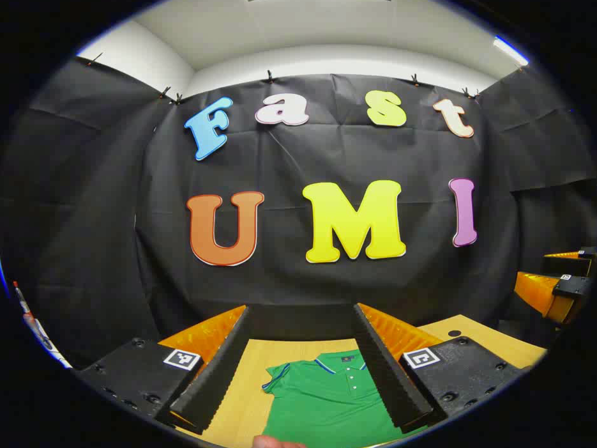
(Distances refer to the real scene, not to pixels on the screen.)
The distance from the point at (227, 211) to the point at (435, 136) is 90.5cm.
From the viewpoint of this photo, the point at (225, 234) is 68.2cm away.
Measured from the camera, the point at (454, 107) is 62.6cm away.
